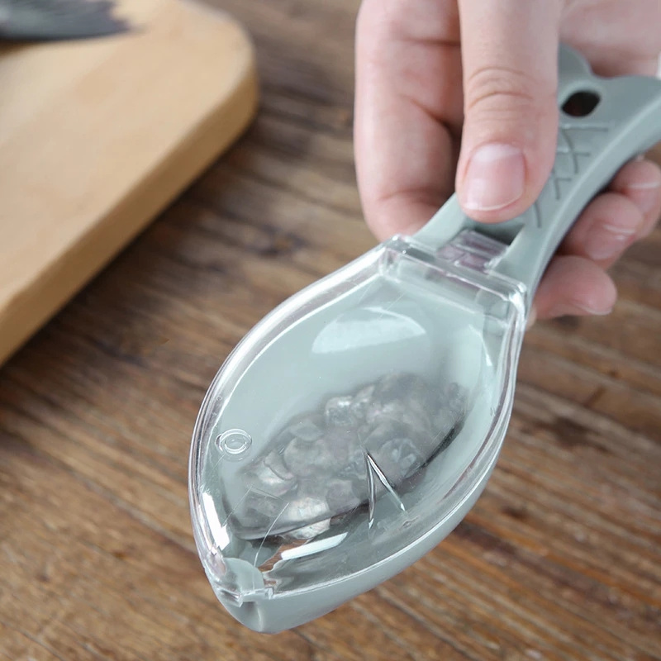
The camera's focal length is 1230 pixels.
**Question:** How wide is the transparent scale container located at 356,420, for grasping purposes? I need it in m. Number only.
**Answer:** 0.057

